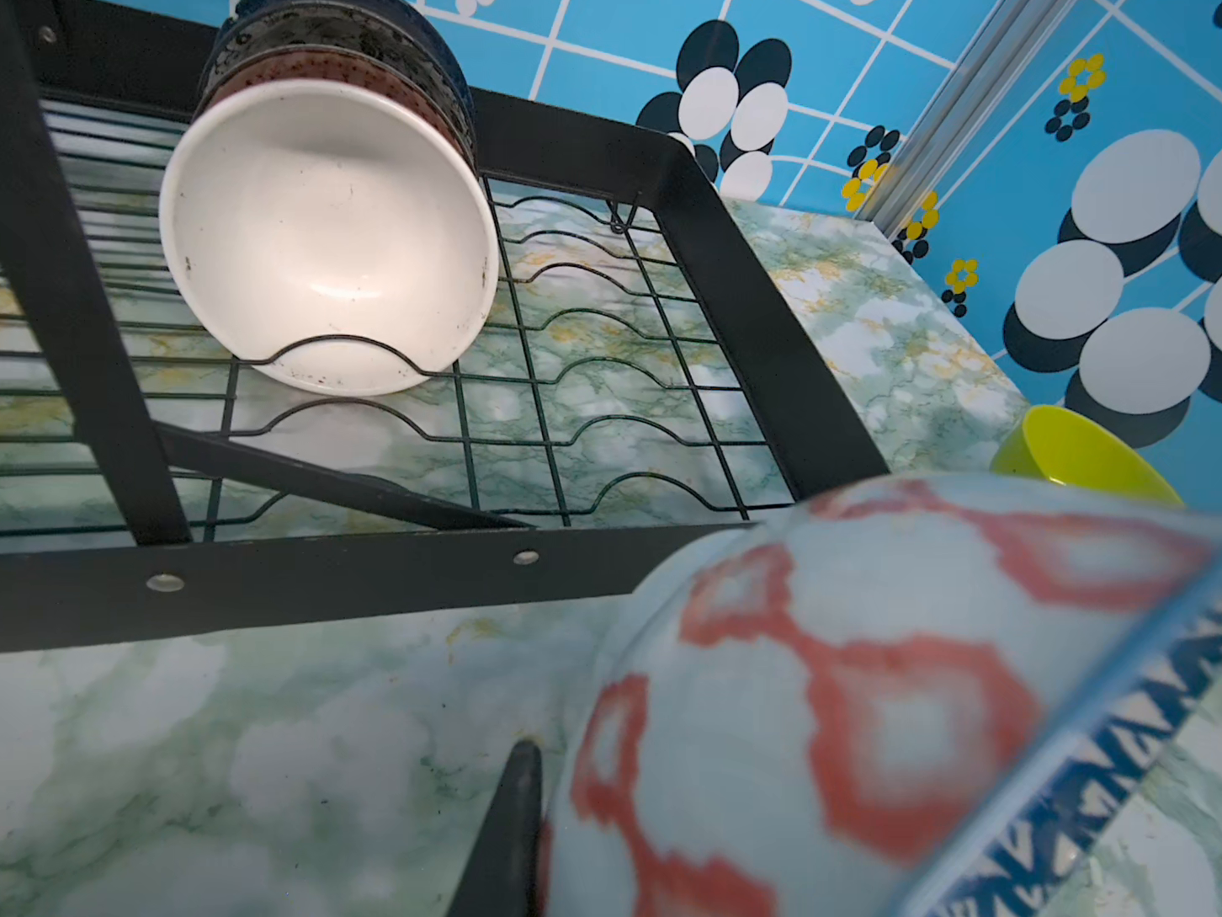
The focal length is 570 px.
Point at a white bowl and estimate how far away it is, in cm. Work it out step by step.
Position in the image: (321, 214)
Endpoints: (322, 334), (338, 82)
Size in pixels = √((338 - 322)² + (334 - 82)²) = 253 px
Actual size ≈ 10.2 cm
Distance = focal length × actual size / size in pixels = 570 × 10.2 / 253 = 23.0 cm
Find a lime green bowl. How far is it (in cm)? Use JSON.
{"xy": [1062, 449], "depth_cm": 37.3}
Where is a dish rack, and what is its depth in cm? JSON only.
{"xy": [18, 470], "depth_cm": 20.4}
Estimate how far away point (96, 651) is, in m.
0.180
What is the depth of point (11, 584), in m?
0.133
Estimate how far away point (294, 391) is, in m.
0.255
